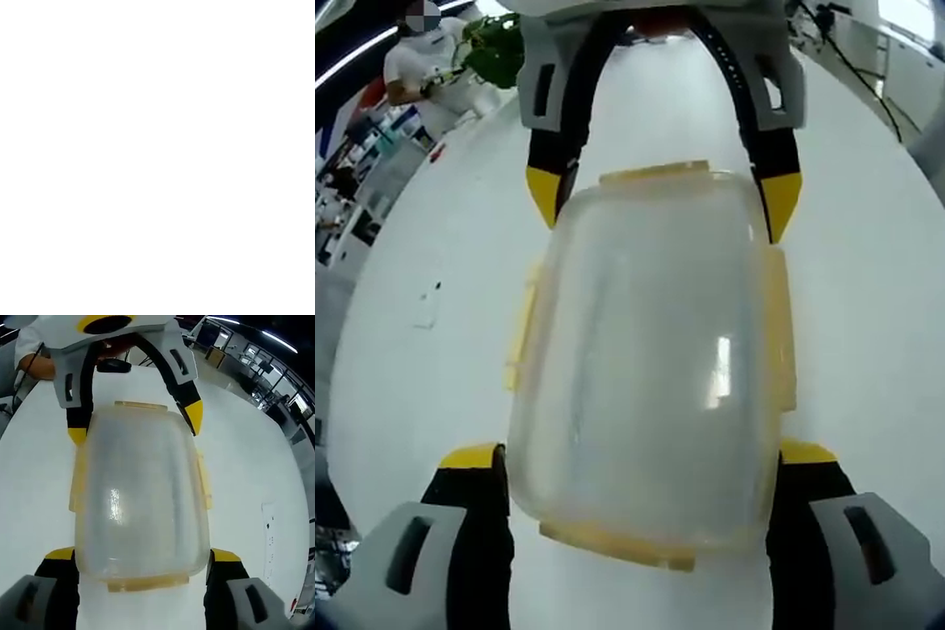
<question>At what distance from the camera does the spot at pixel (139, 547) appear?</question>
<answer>From where the picture was taken, the spot at pixel (139, 547) is about 117 millimeters away.</answer>
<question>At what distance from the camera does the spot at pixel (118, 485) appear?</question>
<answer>From where the picture was taken, the spot at pixel (118, 485) is about 140 millimeters away.</answer>
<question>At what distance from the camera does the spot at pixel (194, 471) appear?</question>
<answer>From where the picture was taken, the spot at pixel (194, 471) is about 163 millimeters away.</answer>
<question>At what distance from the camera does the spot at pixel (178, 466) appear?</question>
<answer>From where the picture was taken, the spot at pixel (178, 466) is about 165 millimeters away.</answer>
